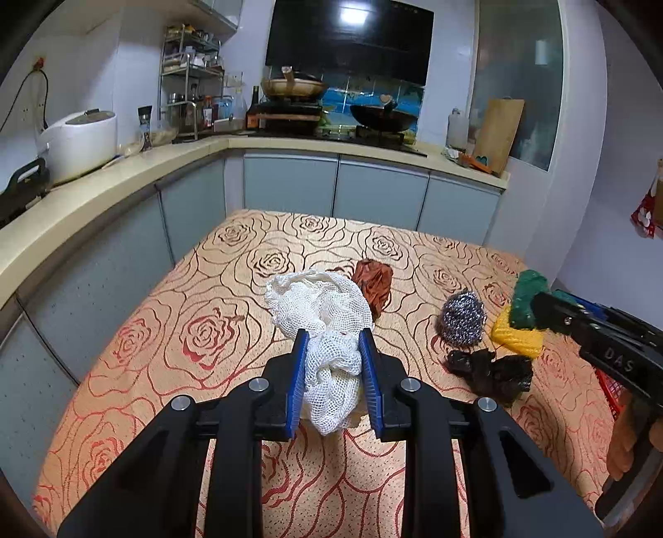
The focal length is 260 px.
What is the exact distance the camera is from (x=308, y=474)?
14.3 centimetres

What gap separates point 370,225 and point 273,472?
43.9 centimetres

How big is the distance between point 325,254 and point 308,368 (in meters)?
0.29

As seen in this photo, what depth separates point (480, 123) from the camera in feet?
3.46

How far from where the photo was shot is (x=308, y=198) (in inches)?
37.95

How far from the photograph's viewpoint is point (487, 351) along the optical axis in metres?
0.21

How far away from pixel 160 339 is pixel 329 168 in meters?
0.84

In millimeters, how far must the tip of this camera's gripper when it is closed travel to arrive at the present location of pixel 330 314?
14

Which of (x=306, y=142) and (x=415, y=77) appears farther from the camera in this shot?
(x=415, y=77)

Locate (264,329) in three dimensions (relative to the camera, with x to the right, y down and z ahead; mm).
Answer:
(-70, 57, 257)

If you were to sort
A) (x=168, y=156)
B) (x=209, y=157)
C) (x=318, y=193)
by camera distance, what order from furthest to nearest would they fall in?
1. (x=318, y=193)
2. (x=209, y=157)
3. (x=168, y=156)

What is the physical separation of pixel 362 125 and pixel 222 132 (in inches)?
26.18

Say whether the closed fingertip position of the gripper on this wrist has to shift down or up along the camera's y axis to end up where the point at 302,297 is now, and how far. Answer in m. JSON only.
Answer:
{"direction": "up", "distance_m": 0.022}

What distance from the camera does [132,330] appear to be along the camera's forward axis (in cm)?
22.0

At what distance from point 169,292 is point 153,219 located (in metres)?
0.33

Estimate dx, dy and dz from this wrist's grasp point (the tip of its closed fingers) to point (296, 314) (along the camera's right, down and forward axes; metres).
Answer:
(-0.018, -0.014, 0.004)

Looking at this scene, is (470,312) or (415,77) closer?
(470,312)

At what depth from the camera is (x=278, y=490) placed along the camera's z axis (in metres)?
0.13

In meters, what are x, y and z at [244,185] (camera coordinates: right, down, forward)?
(-0.343, -0.357, 0.928)

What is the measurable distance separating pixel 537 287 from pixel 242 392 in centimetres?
20.8

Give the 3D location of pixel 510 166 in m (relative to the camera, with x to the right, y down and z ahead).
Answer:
(0.791, -0.478, 0.848)

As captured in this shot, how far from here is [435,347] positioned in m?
0.26

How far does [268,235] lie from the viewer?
426 millimetres

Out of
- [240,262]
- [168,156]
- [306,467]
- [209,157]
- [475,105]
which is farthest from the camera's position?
[475,105]

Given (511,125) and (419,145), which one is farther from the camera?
(419,145)

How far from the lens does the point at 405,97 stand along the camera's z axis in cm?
115.5

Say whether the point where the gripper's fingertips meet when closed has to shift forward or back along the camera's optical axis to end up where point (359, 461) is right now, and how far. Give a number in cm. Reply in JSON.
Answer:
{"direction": "forward", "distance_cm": 2.4}
